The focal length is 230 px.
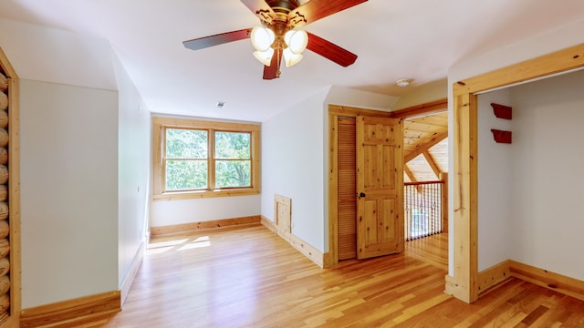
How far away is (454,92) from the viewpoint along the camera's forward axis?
2.29 m

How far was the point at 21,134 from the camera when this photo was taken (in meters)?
1.88

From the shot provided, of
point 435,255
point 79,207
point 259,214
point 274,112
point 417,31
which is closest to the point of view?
point 417,31

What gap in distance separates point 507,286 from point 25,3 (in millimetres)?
4694

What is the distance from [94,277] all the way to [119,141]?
1.24 meters

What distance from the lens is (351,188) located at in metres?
3.29

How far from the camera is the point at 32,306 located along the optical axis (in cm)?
191

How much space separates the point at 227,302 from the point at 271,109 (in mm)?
2983

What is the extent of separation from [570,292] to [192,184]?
548cm

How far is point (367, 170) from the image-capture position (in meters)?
3.27

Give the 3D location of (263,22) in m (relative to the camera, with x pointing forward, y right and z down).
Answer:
(1.24, -0.15, -0.76)

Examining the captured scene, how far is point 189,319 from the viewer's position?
2014mm

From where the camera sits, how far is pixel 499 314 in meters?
2.03

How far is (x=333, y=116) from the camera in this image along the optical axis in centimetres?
312

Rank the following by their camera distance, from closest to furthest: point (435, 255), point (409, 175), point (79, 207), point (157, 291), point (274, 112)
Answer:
point (79, 207) < point (157, 291) < point (435, 255) < point (274, 112) < point (409, 175)

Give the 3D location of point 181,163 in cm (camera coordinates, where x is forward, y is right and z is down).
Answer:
(463, -222, -1)

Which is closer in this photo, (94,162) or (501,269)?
(94,162)

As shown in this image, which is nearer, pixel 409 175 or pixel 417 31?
pixel 417 31

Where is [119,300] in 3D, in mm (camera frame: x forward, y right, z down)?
(2133, -1598, 1260)

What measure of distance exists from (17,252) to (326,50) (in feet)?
9.32

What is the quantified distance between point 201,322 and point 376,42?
2740 millimetres

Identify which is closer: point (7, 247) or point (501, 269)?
point (7, 247)

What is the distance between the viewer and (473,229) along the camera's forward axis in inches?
87.4
